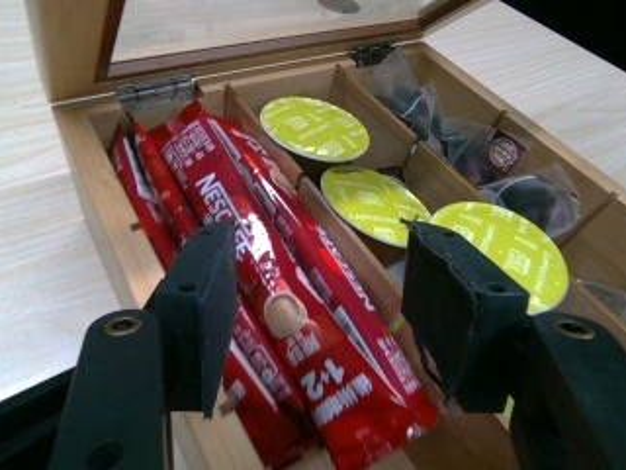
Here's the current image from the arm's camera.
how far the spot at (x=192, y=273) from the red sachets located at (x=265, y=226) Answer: approximately 7.4 centimetres
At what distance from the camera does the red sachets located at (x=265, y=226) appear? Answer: approximately 15.1 centimetres
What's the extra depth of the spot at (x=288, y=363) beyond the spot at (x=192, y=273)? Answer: approximately 5.1 centimetres
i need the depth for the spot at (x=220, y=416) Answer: approximately 11.2 centimetres
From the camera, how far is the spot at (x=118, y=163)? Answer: approximately 17.8 centimetres
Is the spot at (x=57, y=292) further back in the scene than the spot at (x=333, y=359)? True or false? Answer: true
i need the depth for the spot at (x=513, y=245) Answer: approximately 16.7 centimetres
